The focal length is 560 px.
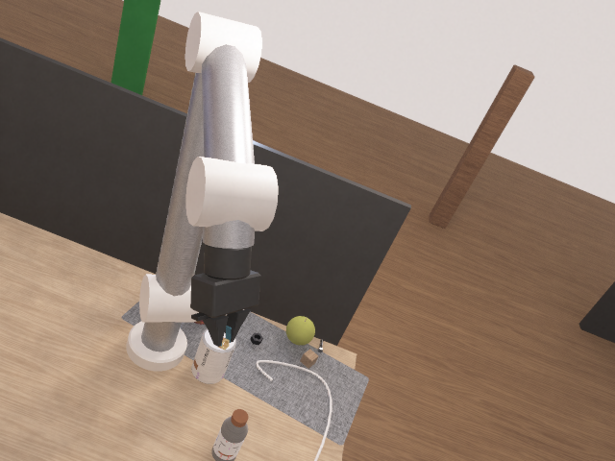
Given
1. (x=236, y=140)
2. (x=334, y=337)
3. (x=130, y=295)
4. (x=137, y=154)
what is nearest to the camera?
(x=236, y=140)

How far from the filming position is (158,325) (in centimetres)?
115.2

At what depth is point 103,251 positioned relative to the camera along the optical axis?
6.028ft

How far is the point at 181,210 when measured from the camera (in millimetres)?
1042

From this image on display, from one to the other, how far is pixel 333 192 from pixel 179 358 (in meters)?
0.64

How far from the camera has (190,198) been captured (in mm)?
795

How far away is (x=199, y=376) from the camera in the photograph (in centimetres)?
120.4

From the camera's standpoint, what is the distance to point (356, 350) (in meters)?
2.59

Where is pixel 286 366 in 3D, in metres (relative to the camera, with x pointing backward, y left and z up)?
(-1.335, 0.049, -0.324)

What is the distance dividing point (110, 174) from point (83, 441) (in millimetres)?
880

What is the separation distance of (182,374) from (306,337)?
313 millimetres

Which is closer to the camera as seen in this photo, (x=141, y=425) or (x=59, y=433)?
(x=59, y=433)

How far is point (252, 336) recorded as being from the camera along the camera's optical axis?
4.447 feet

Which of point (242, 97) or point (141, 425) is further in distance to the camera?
point (141, 425)

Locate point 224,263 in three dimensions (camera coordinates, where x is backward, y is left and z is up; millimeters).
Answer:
(-786, 116, -46)

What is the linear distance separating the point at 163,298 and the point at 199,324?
251 mm

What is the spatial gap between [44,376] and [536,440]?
7.200ft

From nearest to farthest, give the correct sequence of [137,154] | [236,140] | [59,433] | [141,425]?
[236,140], [59,433], [141,425], [137,154]

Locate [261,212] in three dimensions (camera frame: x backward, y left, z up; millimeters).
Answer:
(-779, 63, 25)

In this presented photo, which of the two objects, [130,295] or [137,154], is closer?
[130,295]

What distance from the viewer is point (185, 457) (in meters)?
1.06

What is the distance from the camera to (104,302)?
1.30 m

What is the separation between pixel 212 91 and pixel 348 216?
0.82 meters
